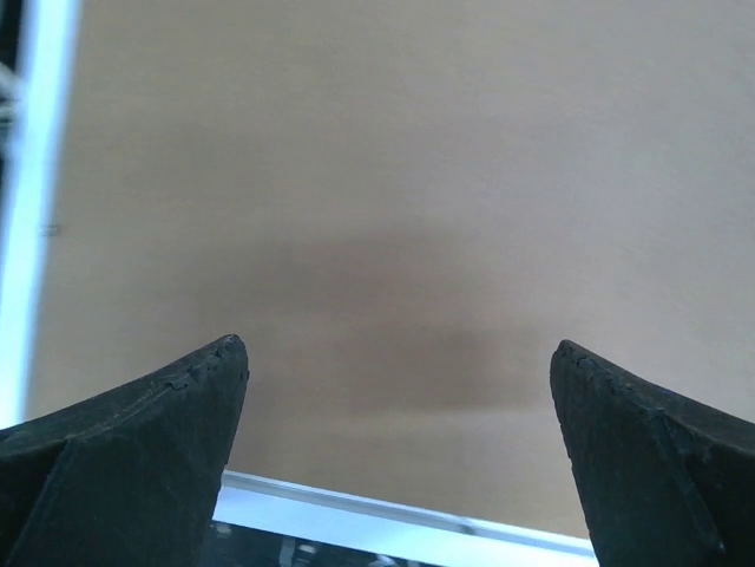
Input: How far does the camera sit from the white strip seen at (45,41), in mm? Leave out the unit.
Output: 190
Input: Which way is the white strip seen at (45,41) from the gripper, left or right?
Output: left
